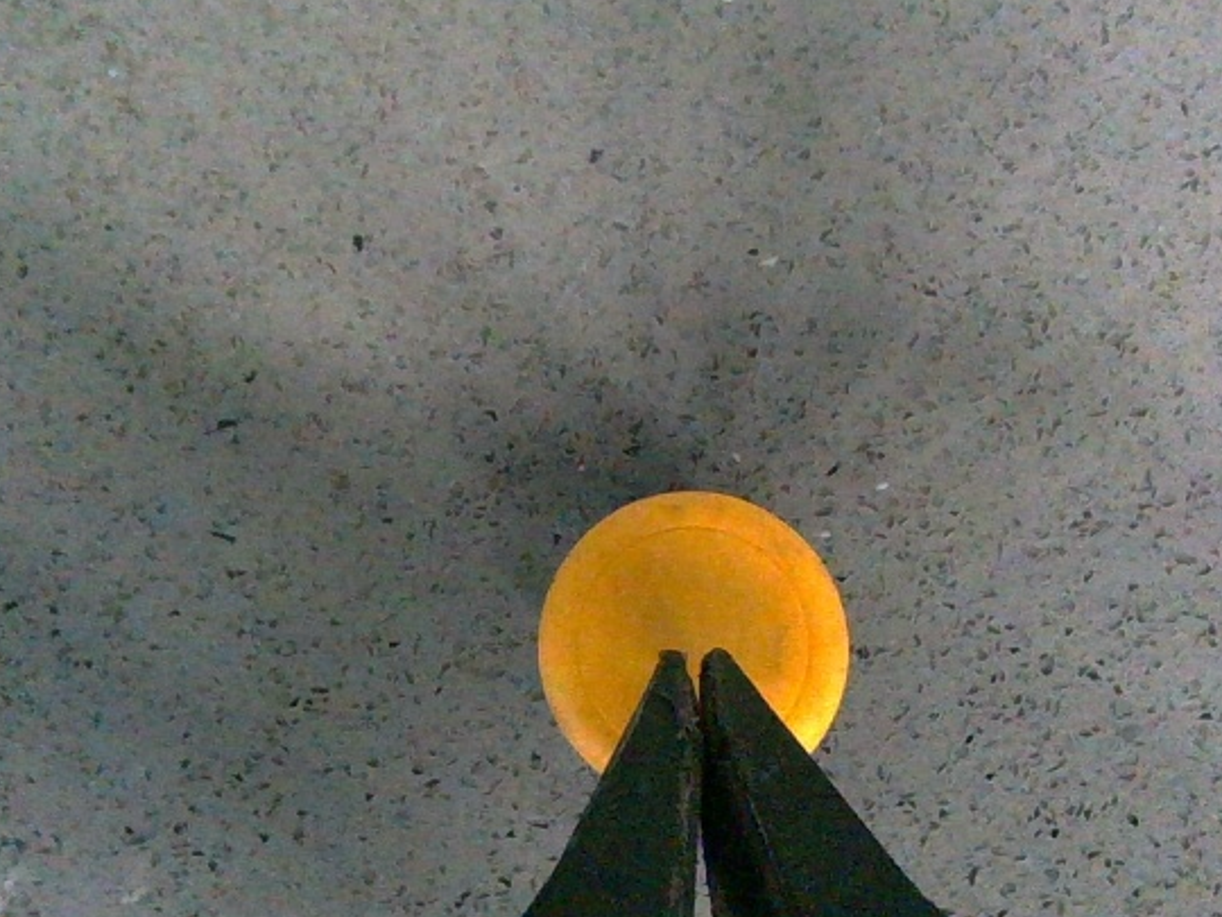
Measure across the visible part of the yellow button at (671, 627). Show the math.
Physical size ~ 3.5 cm
Endpoints: (539, 641), (844, 611)
Apparent size = sqrt((844 - 539)**2 + (641 - 611)**2) = 306 px
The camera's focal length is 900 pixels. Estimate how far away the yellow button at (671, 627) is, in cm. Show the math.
Depth = focal length * physical size / apparent size = 900 * 3.5 / 306 = 10.3 cm
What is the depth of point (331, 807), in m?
0.168
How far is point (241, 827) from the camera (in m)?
0.167
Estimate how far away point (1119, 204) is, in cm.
18.6
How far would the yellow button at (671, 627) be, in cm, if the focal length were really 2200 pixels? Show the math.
Depth = focal length * physical size / apparent size = 2200 * 3.5 / 306 = 25.2 cm
